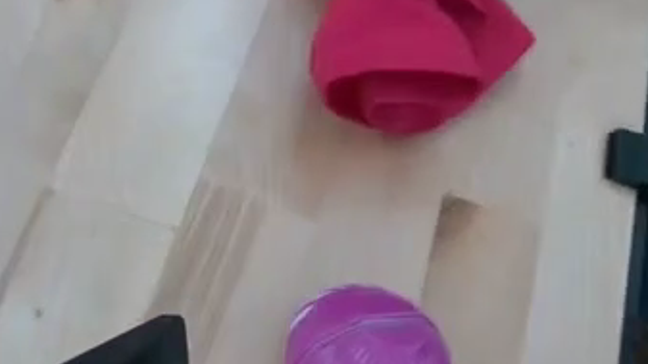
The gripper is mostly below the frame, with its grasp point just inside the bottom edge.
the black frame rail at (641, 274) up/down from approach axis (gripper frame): 5 centimetres down
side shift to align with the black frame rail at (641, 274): 12 centimetres to the right
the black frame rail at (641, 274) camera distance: 27 centimetres
